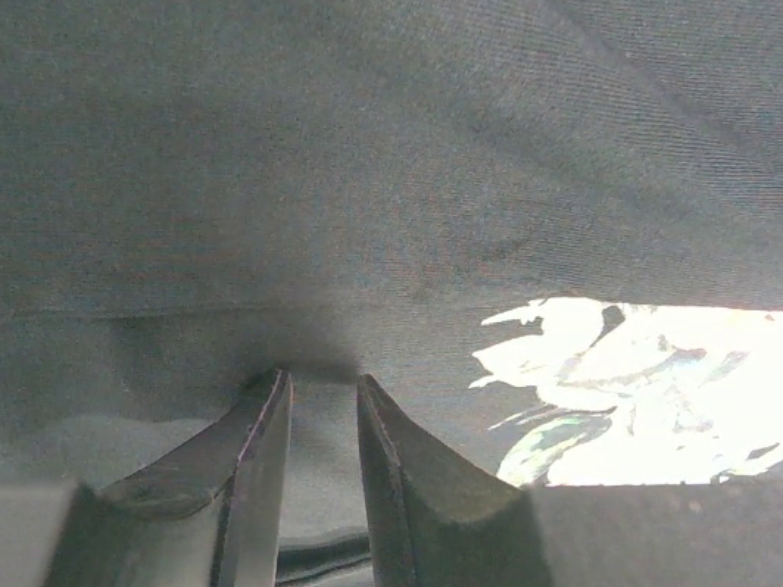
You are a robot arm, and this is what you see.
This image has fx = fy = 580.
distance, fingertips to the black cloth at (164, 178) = 6.6 centimetres
